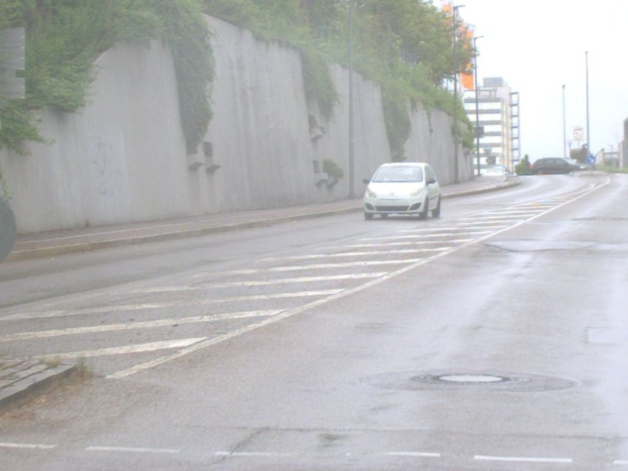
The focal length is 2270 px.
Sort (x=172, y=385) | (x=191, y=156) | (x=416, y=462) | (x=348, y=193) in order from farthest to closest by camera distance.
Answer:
1. (x=348, y=193)
2. (x=191, y=156)
3. (x=172, y=385)
4. (x=416, y=462)

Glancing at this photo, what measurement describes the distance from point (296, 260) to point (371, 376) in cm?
1834

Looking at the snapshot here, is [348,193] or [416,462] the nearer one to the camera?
[416,462]

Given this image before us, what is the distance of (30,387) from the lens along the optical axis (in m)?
14.4

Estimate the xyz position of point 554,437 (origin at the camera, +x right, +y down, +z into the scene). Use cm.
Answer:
(138, 115, 1305)

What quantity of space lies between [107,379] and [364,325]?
636cm

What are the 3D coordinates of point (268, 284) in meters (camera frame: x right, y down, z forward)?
(-0.59, 0.63, 29.32)

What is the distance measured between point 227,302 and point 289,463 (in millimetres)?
13514

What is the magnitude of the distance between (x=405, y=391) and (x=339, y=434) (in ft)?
8.27

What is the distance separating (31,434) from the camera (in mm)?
13059

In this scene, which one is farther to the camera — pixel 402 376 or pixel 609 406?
pixel 402 376

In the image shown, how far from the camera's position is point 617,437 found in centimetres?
1315

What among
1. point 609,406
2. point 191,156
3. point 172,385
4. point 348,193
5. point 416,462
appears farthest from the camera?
point 348,193

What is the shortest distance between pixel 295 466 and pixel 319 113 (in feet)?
192

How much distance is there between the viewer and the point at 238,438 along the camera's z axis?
42.6ft

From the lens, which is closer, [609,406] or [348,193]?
[609,406]

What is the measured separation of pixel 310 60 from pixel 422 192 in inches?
479

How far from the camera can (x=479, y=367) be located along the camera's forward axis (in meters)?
17.3

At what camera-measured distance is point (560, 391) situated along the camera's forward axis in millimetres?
15993

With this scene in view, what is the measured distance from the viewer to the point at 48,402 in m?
14.5

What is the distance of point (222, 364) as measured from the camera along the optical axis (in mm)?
18036

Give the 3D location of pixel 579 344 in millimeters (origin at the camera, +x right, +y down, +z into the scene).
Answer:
(2309, 945, 19734)

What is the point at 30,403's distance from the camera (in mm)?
14110
